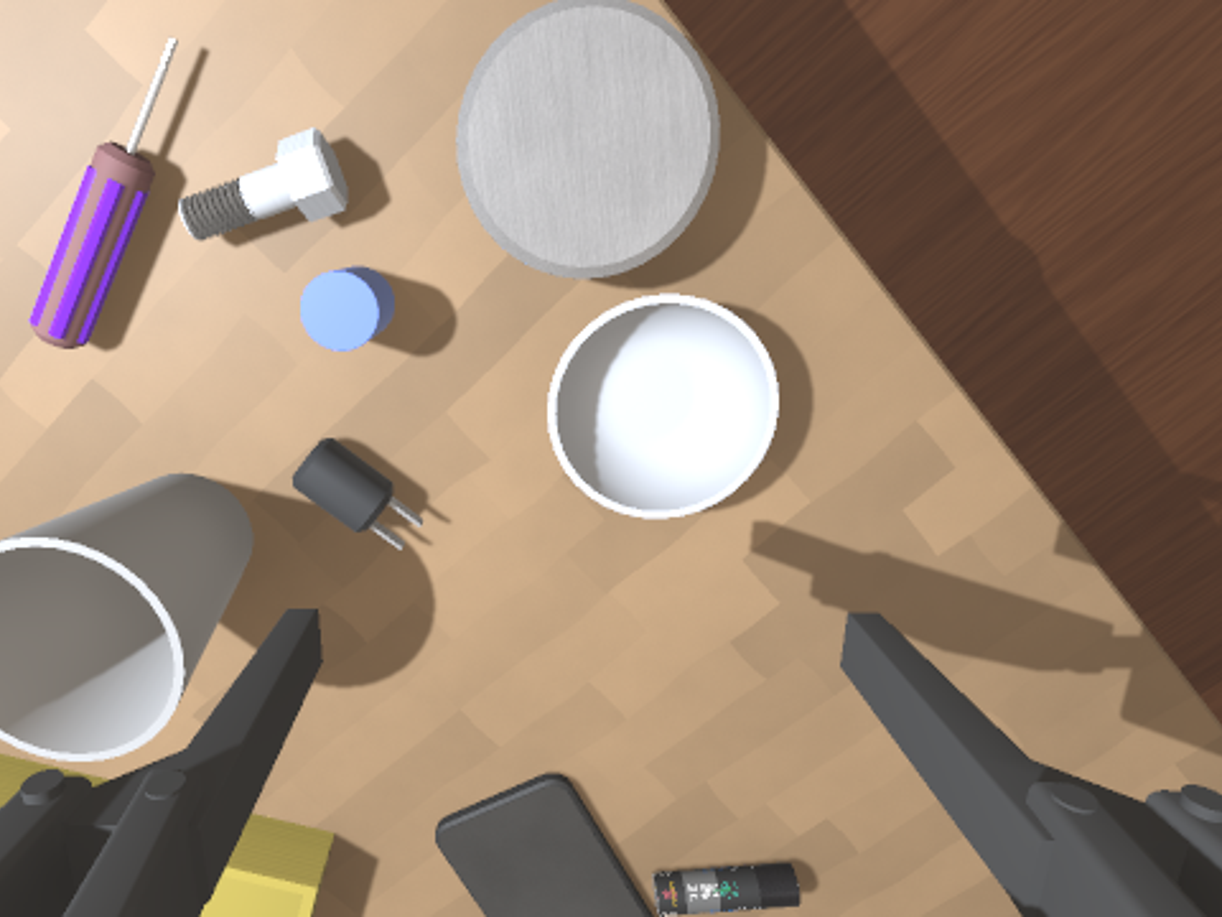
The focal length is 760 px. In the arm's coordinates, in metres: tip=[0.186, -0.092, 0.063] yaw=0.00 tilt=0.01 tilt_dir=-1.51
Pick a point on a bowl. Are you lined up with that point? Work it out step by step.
Bowl: pixel (663, 406)
Going straight down, the gripper lands at: (551, 436)
Error right in the picture ≈ 0.045 m
Error up in the picture ≈ 0.006 m
Picture right, in the arm's axes = (cos(yaw), sin(yaw)) = (cos(0.00), sin(0.00)) = (1.000, 0.000)
Picture up, in the arm's axes = (-sin(yaw), cos(yaw)) = (0.000, 1.000)
Move = error right × picture right + error up × picture up = 0.045 × (1.000, 0.000) + 0.006 × (0.000, 1.000) = (0.045, 0.006) m
New position = tip + move = (0.186, -0.092) + (0.045, 0.006) = (0.231, -0.086) m
Distance to move = √(0.045² + 0.006²) = 0.045 m
Lined up (within 0.02 m)? 0.045 ≥ 0.02, so no
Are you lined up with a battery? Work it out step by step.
Battery: pixel (726, 890)
Going straight down, the gripper lands at: (551, 436)
Error right in the picture ≈ 0.085 m
Error up in the picture ≈ -0.220 m
Picture right, in the arm's axes = (cos(yaw), sin(yaw)) = (cos(0.00), sin(0.00)) = (1.000, 0.000)
Picture up, in the arm's axes = (-sin(yaw), cos(yaw)) = (0.000, 1.000)
Move = error right × picture right + error up × picture up = 0.085 × (1.000, 0.000) + (-0.220) × (0.000, 1.000) = (0.085, -0.220) m
New position = tip + move = (0.186, -0.092) + (0.085, -0.220) = (0.271, -0.312) m
Distance to move = √(0.085² + (-0.220)²) = 0.236 m
Lined up (within 0.02 m)? 0.236 ≥ 0.02, so no
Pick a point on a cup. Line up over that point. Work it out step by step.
Cup: pixel (85, 625)
Going straight down, the gripper lands at: (551, 436)
Error right in the picture ≈ -0.174 m
Error up in the picture ≈ -0.070 m
Picture right, in the arm's axes = (cos(yaw), sin(yaw)) = (cos(0.00), sin(0.00)) = (1.000, 0.000)
Picture up, in the arm's axes = (-sin(yaw), cos(yaw)) = (0.000, 1.000)
Move = error right × picture right + error up × picture up = -0.174 × (1.000, 0.000) + (-0.070) × (0.000, 1.000) = (-0.174, -0.070) m
New position = tip + move = (0.186, -0.092) + (-0.174, -0.070) = (0.012, -0.162) m
Distance to move = √((-0.174)² + (-0.070)²) = 0.188 m
Already lined up (within 0.02 m)? 0.188 ≥ 0.02, so no
